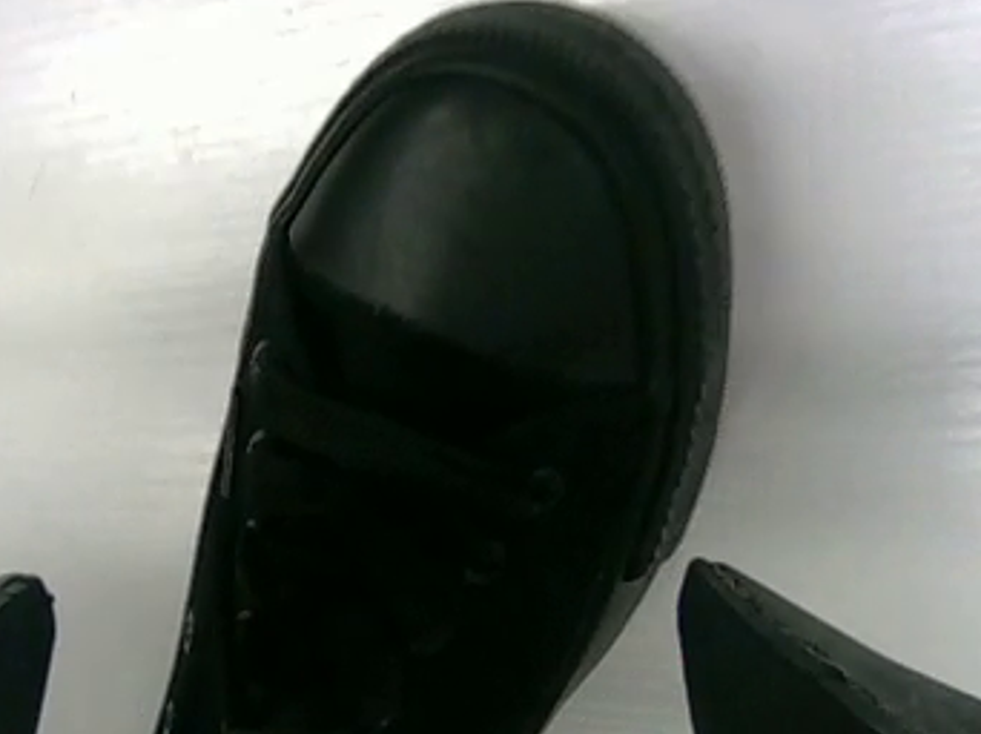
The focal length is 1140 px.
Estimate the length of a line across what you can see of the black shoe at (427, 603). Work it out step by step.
Real span ≈ 7.7 cm
Opposite edges: (206, 526), (593, 662)
Span in pixels = √((593 - 206)² + (662 - 526)²) = 410 px
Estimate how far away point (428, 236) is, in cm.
17.8
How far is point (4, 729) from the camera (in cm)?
13.1
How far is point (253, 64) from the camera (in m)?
0.229
